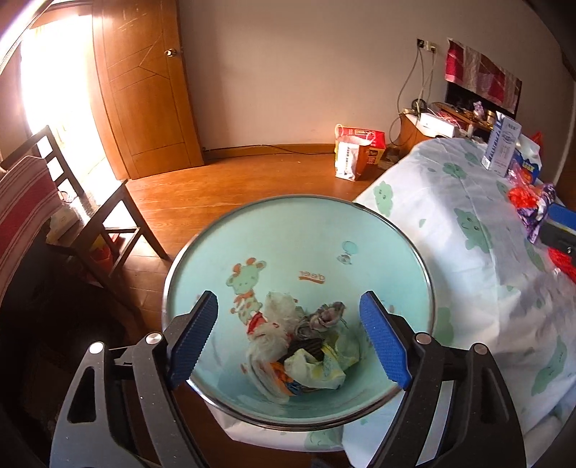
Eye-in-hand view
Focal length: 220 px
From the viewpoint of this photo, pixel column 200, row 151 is 155.5 cm away.
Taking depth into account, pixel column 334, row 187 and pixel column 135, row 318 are 131.7 cm apart.
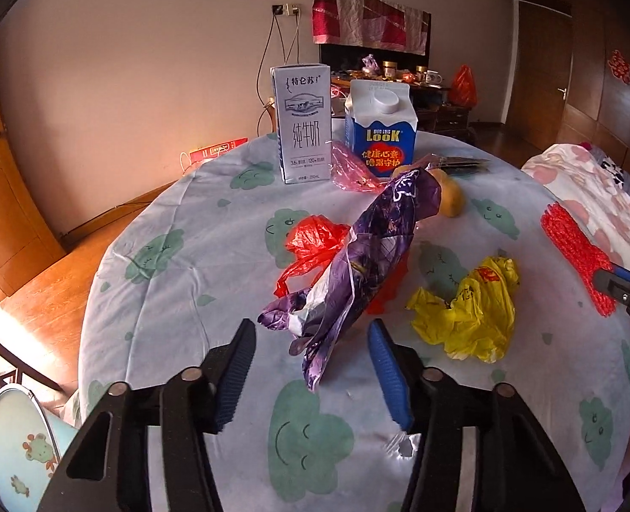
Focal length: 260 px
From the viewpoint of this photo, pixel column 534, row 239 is 20.7 cm away.
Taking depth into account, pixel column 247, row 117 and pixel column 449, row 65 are 182.8 cm apart.
